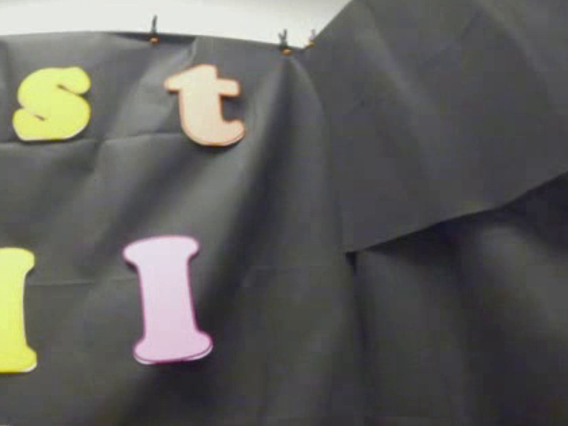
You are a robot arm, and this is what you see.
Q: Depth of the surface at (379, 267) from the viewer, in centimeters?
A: 95.5 centimeters
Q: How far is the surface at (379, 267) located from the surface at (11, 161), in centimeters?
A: 89.3 centimeters
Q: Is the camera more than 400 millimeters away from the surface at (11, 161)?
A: Yes
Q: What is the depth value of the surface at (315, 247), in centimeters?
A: 104.0 centimeters
